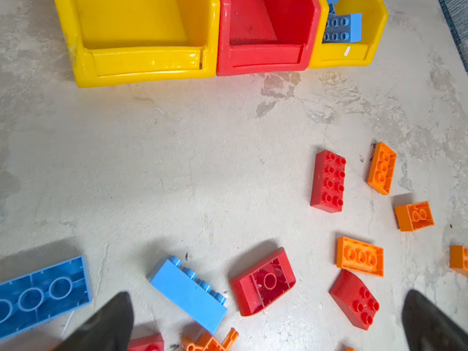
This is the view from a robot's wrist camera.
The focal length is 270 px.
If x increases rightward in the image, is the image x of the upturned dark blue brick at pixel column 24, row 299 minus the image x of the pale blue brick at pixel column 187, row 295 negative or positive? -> negative
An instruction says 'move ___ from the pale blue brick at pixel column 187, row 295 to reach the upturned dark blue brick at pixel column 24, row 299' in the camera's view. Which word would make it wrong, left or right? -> right
